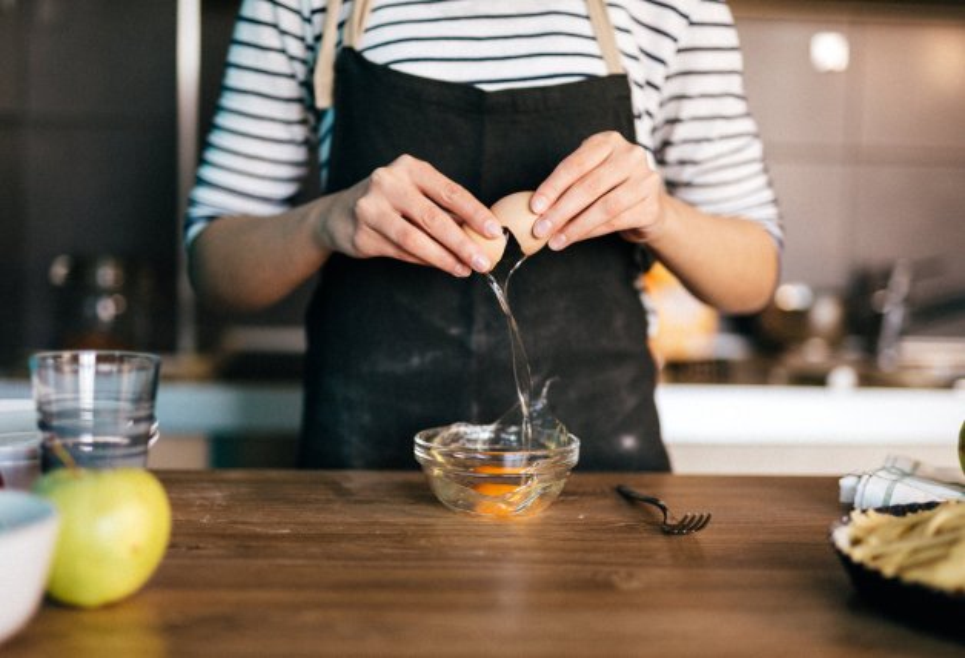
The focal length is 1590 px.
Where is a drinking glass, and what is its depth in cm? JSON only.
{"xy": [96, 408], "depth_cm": 103.3}
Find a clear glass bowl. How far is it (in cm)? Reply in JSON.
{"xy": [495, 468], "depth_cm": 111.3}
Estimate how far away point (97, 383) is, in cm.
103.9
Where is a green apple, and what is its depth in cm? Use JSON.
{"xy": [105, 532], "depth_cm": 91.6}
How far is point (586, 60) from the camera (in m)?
1.427
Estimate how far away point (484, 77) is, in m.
1.425
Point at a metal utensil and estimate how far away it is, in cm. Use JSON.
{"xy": [667, 521], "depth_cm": 112.6}
